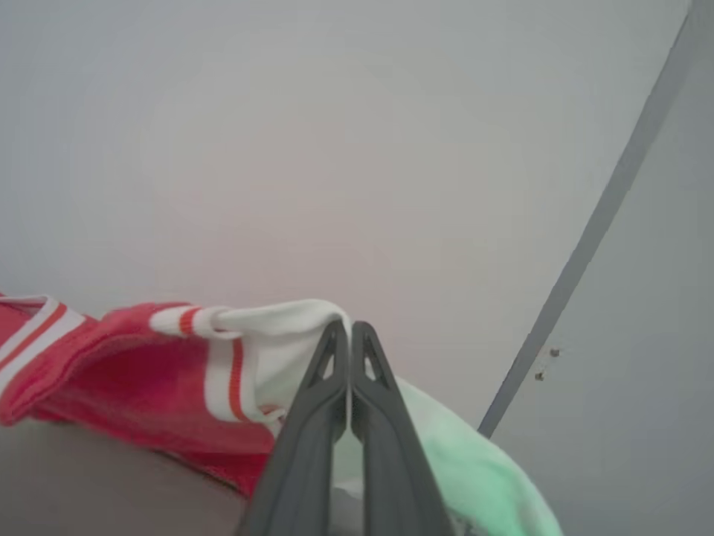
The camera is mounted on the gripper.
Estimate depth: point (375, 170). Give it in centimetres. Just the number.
36.7
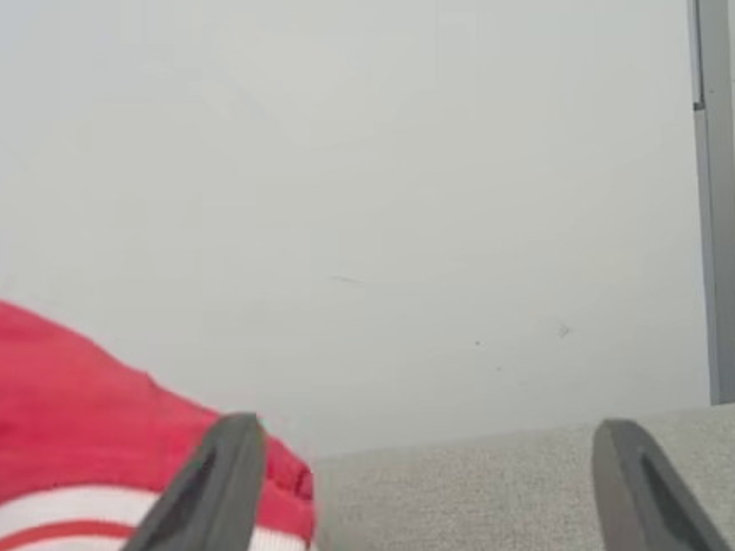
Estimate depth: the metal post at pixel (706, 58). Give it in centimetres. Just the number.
56.4
